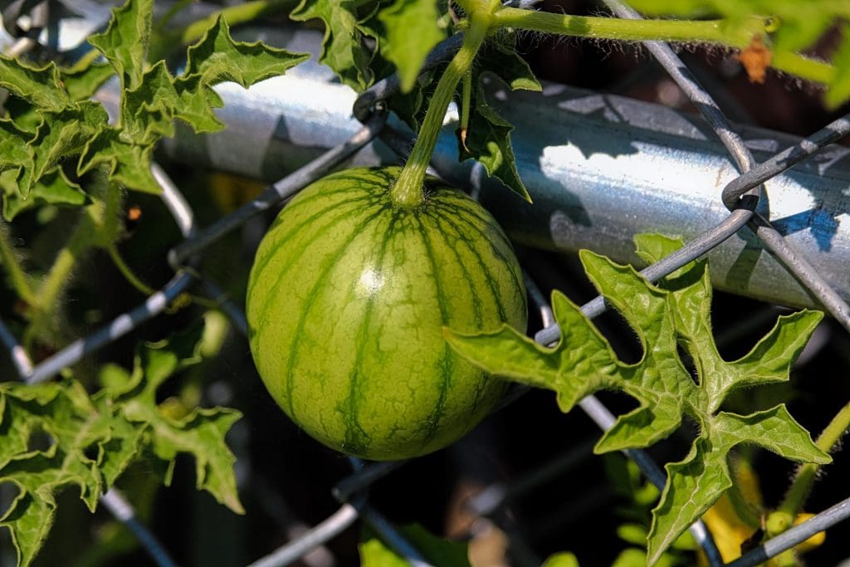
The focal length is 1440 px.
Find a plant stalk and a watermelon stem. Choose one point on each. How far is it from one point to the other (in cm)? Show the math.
Plant stalk: at (633, 28), depth: about 29.6 cm
Watermelon stem: at (436, 113), depth: about 30.5 cm
Difference across the image: about 4.4 cm
Depth difference = 30.5 - 29.6 = 0.9 cm
Distance = sqrt(difference across the image^2 + depth difference^2) = sqrt(4.4^2 + 0.9^2) = 4.5 cm
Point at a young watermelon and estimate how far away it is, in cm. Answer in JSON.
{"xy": [379, 313], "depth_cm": 30.4}
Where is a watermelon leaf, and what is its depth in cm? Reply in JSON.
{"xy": [488, 119], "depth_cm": 31.6}
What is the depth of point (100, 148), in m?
0.324
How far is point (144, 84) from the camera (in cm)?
32.4
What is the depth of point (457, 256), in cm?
31.2
